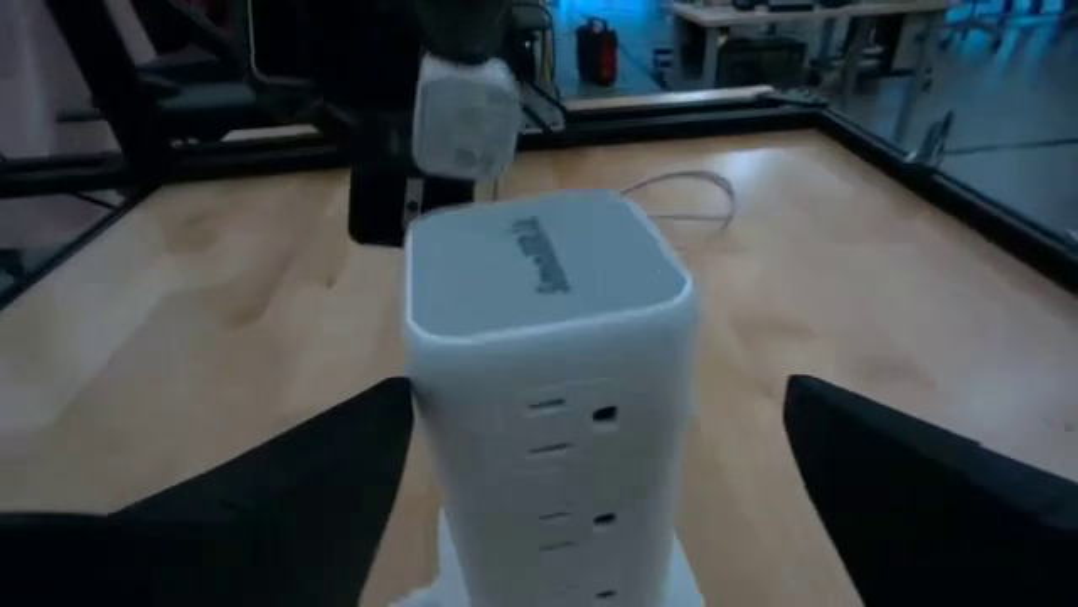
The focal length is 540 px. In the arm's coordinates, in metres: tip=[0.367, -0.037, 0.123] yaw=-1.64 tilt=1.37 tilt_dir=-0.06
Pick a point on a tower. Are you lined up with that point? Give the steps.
Tower: pixel (548, 339)
Where the gripper would land if lowered straight down: (597, 397)
Gap right in the image ≈ -0.008 m
Gap up in the image ≈ -0.008 m, after correcting for the viewing angle (in raw pixels, the point is above the landing spot)
Image right, in the arm's axes = (cos(yaw), sin(yaw)) = (cos(-1.64), sin(-1.64)) = (-0.069, -0.998)
Image up, in the arm's axes = (-sin(yaw), cos(yaw)) = (0.998, -0.069)
Move = gap right · image right + gap up · image up = -0.008 · (-0.069, -0.998) + (-0.008) · (0.998, -0.069) = (-0.007, 0.009) m
Goal = tip + move = (0.367, -0.037) + (-0.007, 0.009) = (0.360, -0.028) m
Length of the move = √((-0.007)² + 0.009²) = 0.011 m
Lined up (within 0.02 m)? 0.011 < 0.02, so yes
